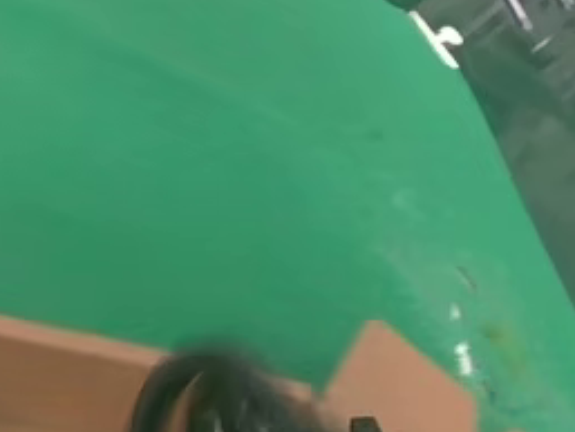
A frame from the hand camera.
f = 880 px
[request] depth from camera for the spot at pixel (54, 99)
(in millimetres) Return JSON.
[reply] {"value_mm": 417}
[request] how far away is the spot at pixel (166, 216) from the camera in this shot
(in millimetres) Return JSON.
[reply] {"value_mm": 425}
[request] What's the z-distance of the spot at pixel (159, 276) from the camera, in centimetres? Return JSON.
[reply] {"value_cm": 40}
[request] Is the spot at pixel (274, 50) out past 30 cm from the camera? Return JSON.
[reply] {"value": true}
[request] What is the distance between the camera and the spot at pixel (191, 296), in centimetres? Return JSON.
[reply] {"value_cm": 40}
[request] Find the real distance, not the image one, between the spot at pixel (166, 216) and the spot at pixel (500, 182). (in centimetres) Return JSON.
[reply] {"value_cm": 40}
